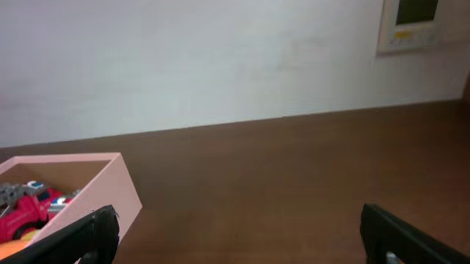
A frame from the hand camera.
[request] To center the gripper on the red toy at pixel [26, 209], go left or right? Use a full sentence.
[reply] Horizontally, the red toy at pixel [26, 209] is offset from the gripper to the left.
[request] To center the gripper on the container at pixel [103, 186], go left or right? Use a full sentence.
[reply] Horizontally, the container at pixel [103, 186] is offset from the gripper to the left.
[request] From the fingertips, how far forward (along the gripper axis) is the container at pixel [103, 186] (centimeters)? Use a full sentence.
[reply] Looking down the gripper's axis, the fingertips are behind the container at pixel [103, 186] by 17.2 cm.
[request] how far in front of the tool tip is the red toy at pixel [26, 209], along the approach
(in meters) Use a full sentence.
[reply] The along-axis distance from the fingertips to the red toy at pixel [26, 209] works out to 0.179 m.
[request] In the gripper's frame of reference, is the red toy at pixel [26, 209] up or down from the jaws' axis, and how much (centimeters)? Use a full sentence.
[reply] The up/down offset of the red toy at pixel [26, 209] from the tool axis, in gripper coordinates, is 16.3 cm down.
